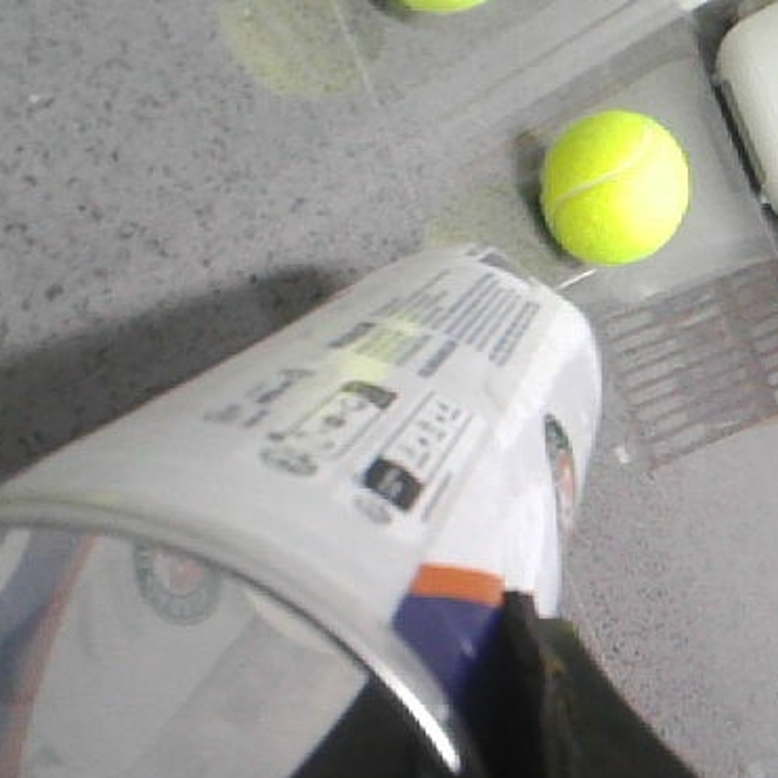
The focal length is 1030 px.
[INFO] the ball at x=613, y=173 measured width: 0.063m.
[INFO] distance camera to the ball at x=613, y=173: 0.417m.
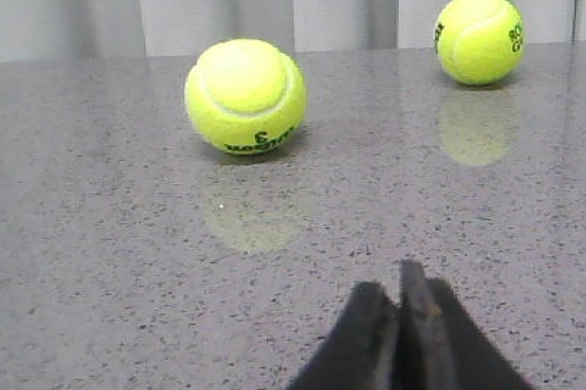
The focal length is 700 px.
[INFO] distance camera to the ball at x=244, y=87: 0.365m.
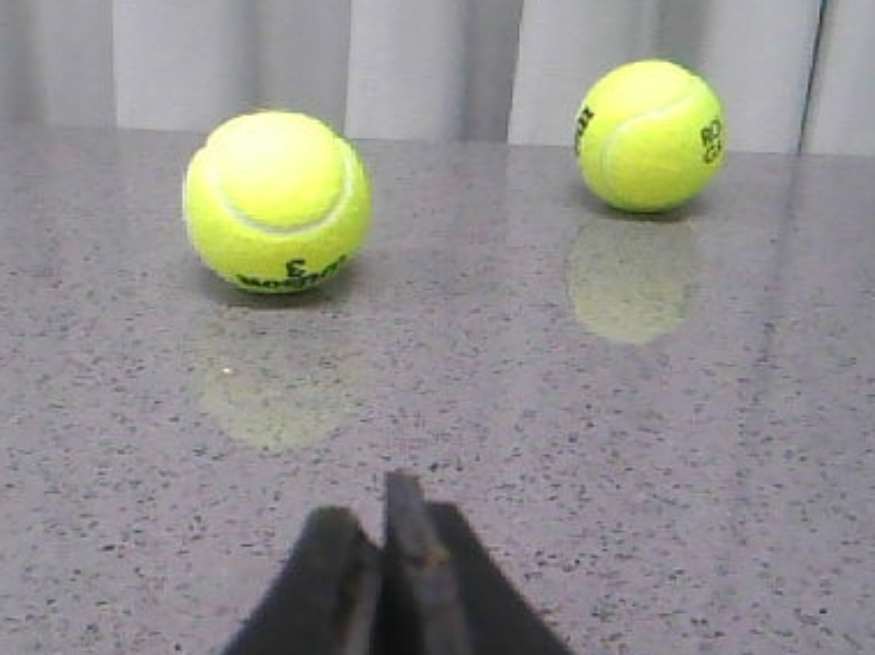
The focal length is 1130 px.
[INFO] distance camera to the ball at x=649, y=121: 0.474m.
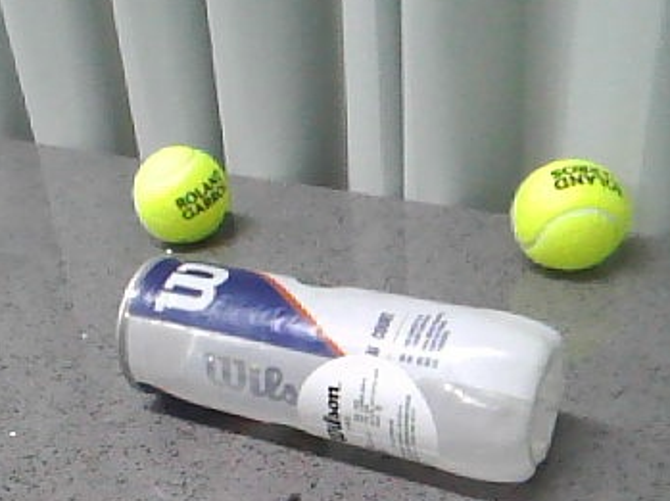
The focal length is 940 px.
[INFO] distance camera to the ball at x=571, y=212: 0.547m.
